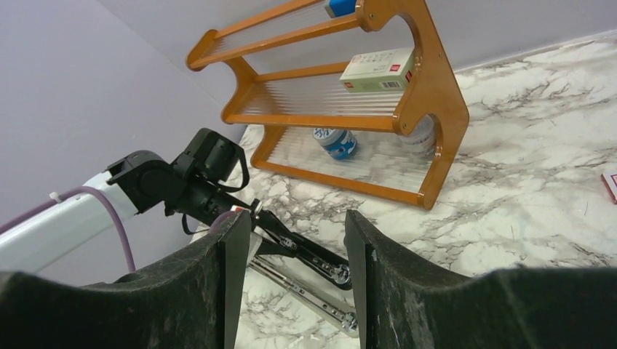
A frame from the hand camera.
Gripper needs to go left or right to reach the box near (377, 70)?
A) right
B) left
A
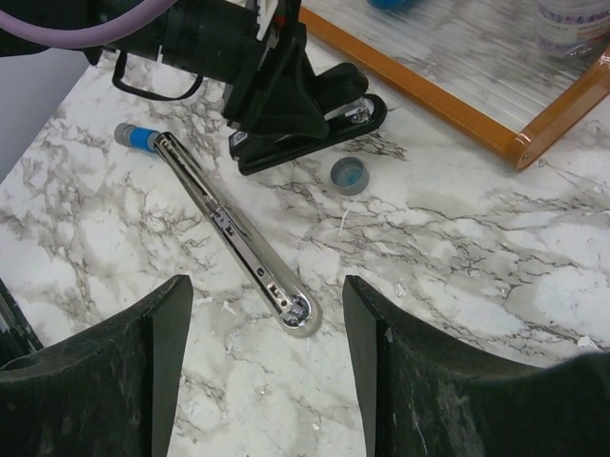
Gripper needs to go left or right to reach the small round cap near (350, 173)?
A) left
B) right
B
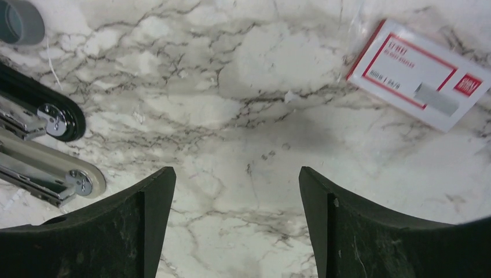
Gripper needs to go left or right to reach the box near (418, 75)?
A) left
B) right
B
